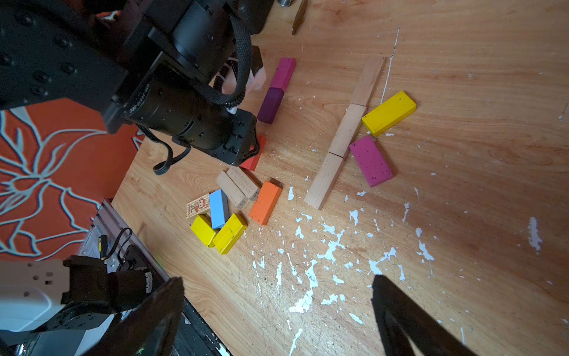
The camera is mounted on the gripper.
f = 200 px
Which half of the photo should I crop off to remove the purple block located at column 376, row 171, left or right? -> right
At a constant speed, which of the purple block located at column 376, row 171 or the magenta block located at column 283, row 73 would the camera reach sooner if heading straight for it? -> the purple block
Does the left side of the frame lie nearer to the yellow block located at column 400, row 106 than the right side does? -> no
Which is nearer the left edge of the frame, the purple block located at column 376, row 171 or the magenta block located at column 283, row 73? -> the magenta block
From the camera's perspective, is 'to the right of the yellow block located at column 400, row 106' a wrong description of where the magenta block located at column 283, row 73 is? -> yes
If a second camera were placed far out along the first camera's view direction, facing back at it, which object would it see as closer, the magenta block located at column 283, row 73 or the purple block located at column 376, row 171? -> the magenta block
